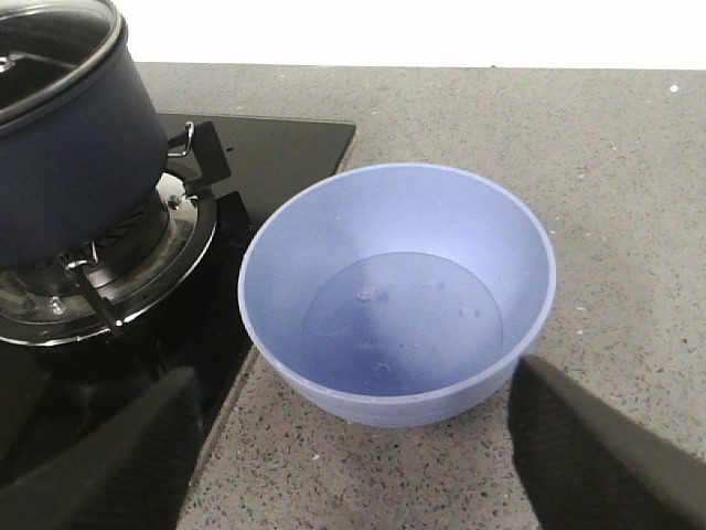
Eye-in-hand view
<question>Next target the pot at <82, 133>: what gripper-frame move gets the fingertips there (inches)?</question>
<answer>left 5.3 inches, up 1.3 inches and forward 7.0 inches</answer>
